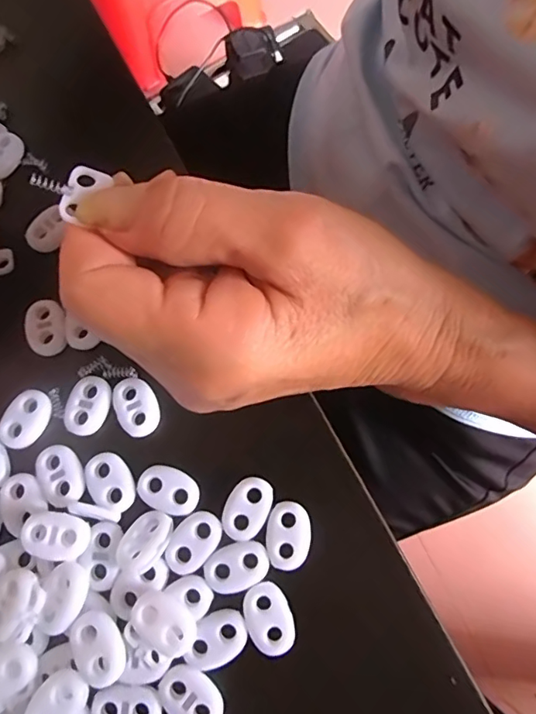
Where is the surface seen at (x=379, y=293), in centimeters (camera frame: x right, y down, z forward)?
(3.1, -1.8, 14.4)

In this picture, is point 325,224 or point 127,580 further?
point 127,580

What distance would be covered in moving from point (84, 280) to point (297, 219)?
58 millimetres

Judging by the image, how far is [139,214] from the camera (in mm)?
138

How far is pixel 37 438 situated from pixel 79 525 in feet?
0.127

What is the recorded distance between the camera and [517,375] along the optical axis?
0.165 metres

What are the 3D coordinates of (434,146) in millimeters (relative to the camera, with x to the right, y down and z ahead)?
(81, -102, 250)

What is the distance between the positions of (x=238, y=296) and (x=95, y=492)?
9.9cm

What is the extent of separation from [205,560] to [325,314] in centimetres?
9.9

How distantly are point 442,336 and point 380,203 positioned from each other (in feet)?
0.462

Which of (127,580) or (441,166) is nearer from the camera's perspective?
(127,580)

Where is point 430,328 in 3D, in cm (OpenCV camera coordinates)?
(5.0, -0.9, 15.9)

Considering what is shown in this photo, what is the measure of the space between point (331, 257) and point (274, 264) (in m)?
0.016

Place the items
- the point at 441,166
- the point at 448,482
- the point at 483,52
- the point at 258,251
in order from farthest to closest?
the point at 448,482 > the point at 441,166 > the point at 483,52 > the point at 258,251

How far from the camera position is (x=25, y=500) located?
0.186 m

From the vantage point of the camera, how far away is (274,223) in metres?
0.131

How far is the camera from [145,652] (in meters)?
0.168

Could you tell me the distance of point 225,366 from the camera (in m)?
0.131

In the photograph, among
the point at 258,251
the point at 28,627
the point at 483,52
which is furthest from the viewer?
the point at 483,52

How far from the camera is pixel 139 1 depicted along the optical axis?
990mm

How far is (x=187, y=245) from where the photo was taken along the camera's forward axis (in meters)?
0.134

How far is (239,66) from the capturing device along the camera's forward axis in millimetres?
725
